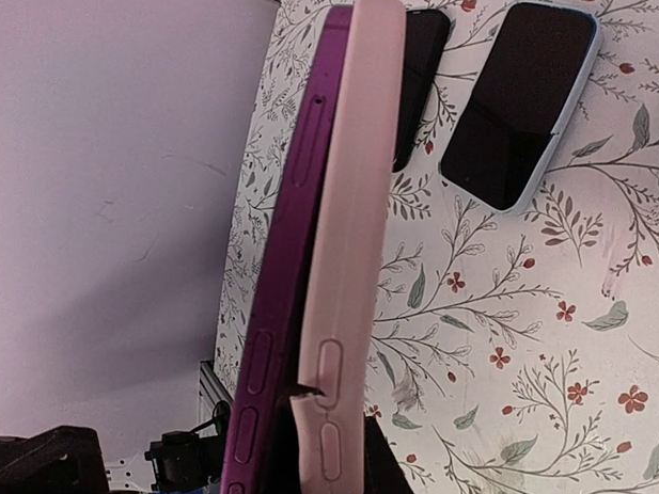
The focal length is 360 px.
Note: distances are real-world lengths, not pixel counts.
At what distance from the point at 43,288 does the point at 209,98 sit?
0.434m

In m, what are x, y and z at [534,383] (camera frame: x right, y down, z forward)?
(0.127, 0.085, 0.191)

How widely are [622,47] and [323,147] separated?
0.730 feet

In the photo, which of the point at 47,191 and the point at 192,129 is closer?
the point at 47,191

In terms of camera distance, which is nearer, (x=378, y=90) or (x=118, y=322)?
(x=378, y=90)

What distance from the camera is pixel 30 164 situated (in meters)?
0.421

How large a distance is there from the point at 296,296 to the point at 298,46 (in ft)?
1.599

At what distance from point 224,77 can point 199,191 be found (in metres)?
0.209

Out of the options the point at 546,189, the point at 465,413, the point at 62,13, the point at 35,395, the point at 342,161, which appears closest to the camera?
the point at 342,161

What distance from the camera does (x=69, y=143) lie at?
0.454 meters

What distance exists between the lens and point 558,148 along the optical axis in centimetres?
19.0

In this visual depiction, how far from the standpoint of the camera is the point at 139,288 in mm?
578

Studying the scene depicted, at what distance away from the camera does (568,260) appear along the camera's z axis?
182 mm

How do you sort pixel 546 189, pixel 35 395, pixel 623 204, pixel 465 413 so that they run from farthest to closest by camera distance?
1. pixel 35 395
2. pixel 465 413
3. pixel 546 189
4. pixel 623 204

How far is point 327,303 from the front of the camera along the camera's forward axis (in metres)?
0.060

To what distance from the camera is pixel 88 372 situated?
1.785 feet

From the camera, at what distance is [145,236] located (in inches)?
22.32

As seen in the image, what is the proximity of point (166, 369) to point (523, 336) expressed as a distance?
0.649m

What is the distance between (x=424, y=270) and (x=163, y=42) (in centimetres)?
55.0

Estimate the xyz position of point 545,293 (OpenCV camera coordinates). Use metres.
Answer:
(0.131, 0.029, 0.193)

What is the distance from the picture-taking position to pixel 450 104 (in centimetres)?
25.7

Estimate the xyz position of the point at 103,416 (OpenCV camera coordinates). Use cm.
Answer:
(-45.0, 33.7, 57.3)

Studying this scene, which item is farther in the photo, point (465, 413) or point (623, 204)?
point (465, 413)
